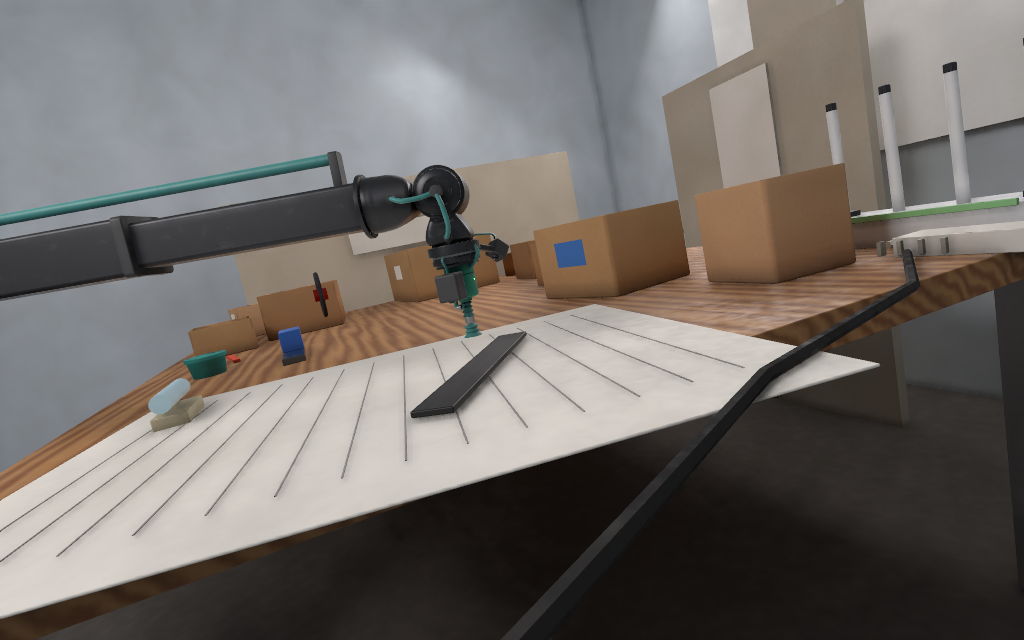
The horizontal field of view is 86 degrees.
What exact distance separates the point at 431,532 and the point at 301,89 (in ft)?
8.33

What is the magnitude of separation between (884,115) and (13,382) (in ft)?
12.02

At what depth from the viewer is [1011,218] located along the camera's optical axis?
0.90 metres

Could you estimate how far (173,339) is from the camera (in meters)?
2.95

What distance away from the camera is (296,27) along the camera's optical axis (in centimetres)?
307.2

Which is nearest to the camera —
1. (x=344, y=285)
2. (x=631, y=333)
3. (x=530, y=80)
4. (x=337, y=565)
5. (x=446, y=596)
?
(x=631, y=333)

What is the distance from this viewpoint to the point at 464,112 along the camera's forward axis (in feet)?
11.30

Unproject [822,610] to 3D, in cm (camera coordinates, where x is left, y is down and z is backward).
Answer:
(-66.7, 62.4, -118.0)

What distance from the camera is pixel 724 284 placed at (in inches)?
41.95

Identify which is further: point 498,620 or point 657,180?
point 657,180

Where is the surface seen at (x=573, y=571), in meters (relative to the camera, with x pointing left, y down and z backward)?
(-0.028, 0.115, -0.251)

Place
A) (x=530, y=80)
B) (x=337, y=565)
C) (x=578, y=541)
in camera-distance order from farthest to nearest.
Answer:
(x=530, y=80) > (x=337, y=565) > (x=578, y=541)

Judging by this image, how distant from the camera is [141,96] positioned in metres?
2.83

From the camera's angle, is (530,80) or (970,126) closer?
(970,126)

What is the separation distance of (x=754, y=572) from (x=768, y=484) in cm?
44.8

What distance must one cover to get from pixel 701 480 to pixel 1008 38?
1.64 metres

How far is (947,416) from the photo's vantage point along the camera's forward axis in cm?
191.5

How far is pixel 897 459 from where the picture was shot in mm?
1709

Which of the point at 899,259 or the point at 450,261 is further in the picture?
the point at 899,259

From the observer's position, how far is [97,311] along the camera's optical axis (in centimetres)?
281.8

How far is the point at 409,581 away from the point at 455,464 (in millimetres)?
1367

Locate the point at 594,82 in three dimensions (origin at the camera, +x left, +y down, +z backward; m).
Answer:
(-0.564, -1.625, -3.756)

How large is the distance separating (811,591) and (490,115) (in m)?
3.08
